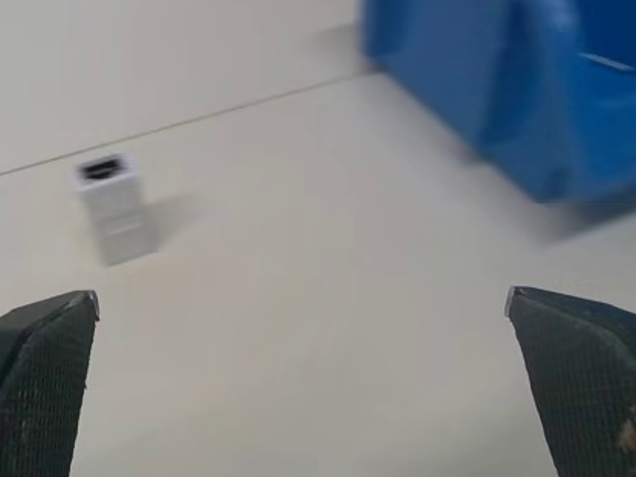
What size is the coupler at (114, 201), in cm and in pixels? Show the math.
True size ≈ 3.7 cm
Edge pixels: (100, 159), (133, 259)
Size in the image = sqrt((133 - 100)^2 + (259 - 159)^2) = 105 px
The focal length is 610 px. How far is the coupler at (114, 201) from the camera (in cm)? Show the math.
Depth = focal length * true size / size in the image = 610 * 3.7 / 105 = 21.5 cm
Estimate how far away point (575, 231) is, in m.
0.221
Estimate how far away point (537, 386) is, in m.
0.092
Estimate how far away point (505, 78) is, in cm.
22.8
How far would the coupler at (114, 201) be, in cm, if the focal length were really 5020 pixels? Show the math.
Depth = focal length * true size / size in the image = 5020 * 3.7 / 105 = 176.9 cm
